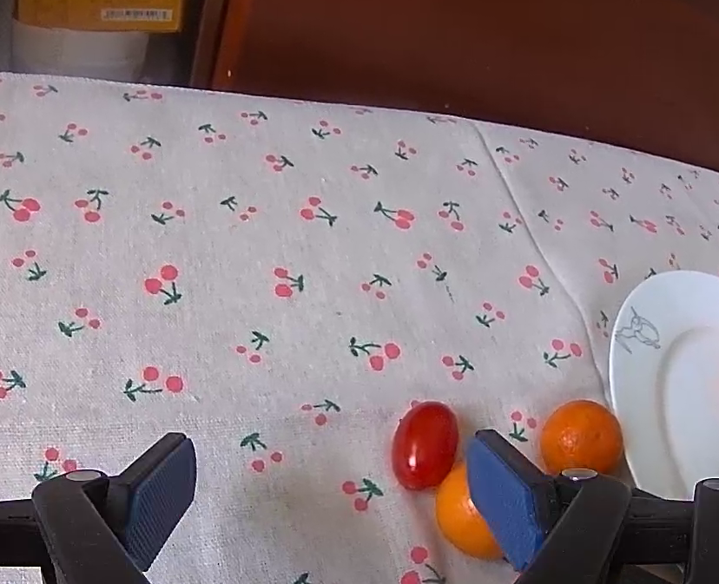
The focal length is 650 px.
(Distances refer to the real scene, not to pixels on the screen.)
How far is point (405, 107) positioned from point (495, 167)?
73 mm

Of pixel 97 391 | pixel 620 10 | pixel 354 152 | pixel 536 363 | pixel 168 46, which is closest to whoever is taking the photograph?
pixel 97 391

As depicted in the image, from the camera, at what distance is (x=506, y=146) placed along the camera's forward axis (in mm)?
338

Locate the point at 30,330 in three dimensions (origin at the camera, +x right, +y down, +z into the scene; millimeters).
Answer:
(-104, 12, 188)

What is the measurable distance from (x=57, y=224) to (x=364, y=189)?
5.17 inches

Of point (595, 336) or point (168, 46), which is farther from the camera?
point (168, 46)

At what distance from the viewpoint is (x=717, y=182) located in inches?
16.55

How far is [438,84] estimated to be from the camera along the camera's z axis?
0.356 meters

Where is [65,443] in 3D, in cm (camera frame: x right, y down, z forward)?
(-8.3, 4.4, 16.8)

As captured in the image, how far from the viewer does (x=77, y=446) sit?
169 mm

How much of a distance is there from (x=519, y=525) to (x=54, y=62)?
466 millimetres

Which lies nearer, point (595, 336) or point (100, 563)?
point (100, 563)

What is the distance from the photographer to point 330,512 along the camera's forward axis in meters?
0.184

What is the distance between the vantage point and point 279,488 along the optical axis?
184mm

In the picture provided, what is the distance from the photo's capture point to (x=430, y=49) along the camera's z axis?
13.37 inches

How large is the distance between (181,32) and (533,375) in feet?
1.219

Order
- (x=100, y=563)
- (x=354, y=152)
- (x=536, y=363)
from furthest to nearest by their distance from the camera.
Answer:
(x=354, y=152), (x=536, y=363), (x=100, y=563)

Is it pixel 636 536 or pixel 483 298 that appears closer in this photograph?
pixel 636 536

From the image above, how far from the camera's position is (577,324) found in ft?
0.870

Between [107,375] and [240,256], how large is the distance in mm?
71

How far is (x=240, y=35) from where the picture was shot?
1.053ft

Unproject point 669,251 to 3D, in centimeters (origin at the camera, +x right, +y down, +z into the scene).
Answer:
(17.1, -2.2, 32.9)
